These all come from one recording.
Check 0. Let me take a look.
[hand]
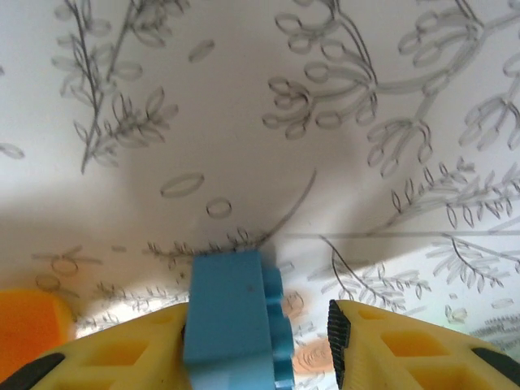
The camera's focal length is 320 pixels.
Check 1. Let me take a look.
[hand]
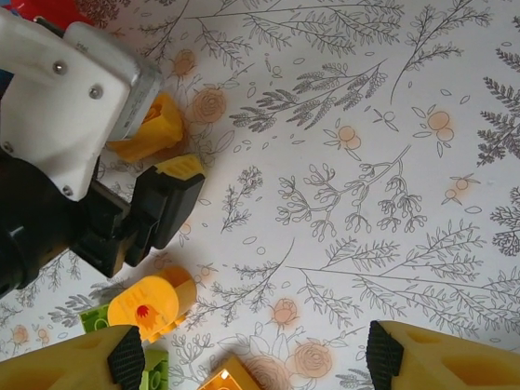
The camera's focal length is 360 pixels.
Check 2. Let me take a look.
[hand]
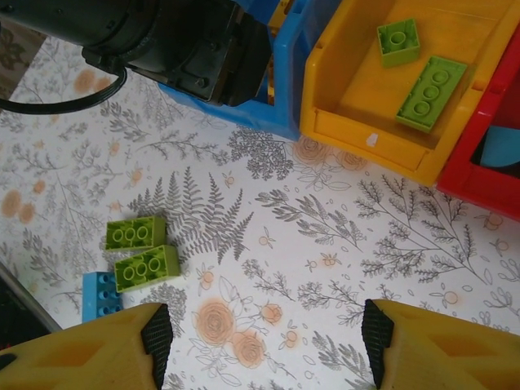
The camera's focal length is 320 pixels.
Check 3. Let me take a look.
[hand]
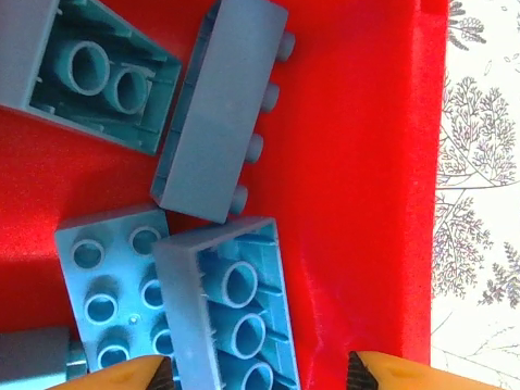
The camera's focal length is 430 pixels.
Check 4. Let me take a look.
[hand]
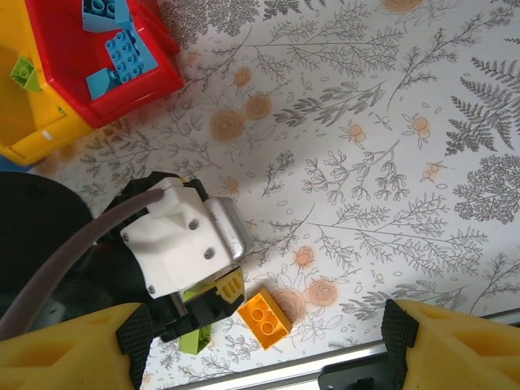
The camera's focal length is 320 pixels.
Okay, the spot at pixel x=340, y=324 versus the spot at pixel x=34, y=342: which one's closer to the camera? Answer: In the comparison between the spot at pixel x=340, y=324 and the spot at pixel x=34, y=342, the closer to the camera is the spot at pixel x=34, y=342.
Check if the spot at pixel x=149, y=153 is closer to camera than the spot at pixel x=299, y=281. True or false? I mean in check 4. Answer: false
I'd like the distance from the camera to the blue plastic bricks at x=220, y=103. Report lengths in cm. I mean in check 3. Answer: The distance between the camera and the blue plastic bricks at x=220, y=103 comes out to 11.6 centimeters.
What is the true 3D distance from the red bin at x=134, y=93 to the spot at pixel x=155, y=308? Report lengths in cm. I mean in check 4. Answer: The real-world distance between the red bin at x=134, y=93 and the spot at pixel x=155, y=308 is approximately 22.8 centimeters.
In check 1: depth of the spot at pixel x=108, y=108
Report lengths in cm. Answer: The image puts the spot at pixel x=108, y=108 at a depth of 15.5 centimeters.
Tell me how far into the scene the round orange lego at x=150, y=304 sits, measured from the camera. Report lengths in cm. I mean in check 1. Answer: From the lens, the round orange lego at x=150, y=304 is about 25.7 centimeters away.
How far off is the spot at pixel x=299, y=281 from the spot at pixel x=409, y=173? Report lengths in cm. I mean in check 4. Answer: The spot at pixel x=299, y=281 lies at a distance from the spot at pixel x=409, y=173 of about 15.0 centimeters.
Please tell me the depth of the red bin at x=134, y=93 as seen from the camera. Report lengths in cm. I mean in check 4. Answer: From where the picture was taken, the red bin at x=134, y=93 is about 33.6 centimeters away.
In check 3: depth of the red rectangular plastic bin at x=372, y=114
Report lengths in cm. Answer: Along the camera's viewing axis, the red rectangular plastic bin at x=372, y=114 is 9.9 centimeters out.
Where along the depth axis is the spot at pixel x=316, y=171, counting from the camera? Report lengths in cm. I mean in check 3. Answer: The estimated depth of the spot at pixel x=316, y=171 from the camera is 12.2 centimeters.
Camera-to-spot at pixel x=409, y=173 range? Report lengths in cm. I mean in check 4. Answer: Looking through the camera, the spot at pixel x=409, y=173 is about 29.6 centimeters away.
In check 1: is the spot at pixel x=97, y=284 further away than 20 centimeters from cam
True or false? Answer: true
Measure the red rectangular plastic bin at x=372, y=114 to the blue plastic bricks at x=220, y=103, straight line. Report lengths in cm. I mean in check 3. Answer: A string stretched from the red rectangular plastic bin at x=372, y=114 to the blue plastic bricks at x=220, y=103 would measure 4.1 centimeters.
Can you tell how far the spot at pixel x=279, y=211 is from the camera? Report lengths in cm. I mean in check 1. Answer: The spot at pixel x=279, y=211 appears at a camera distance of 26.4 centimeters.
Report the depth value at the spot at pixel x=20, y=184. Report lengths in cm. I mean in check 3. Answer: The camera sees the spot at pixel x=20, y=184 at a depth of 12.9 centimeters.
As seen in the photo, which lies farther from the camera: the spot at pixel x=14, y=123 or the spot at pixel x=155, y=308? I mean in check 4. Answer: Of the spot at pixel x=14, y=123 and the spot at pixel x=155, y=308, the more remote from the camera is the spot at pixel x=14, y=123.
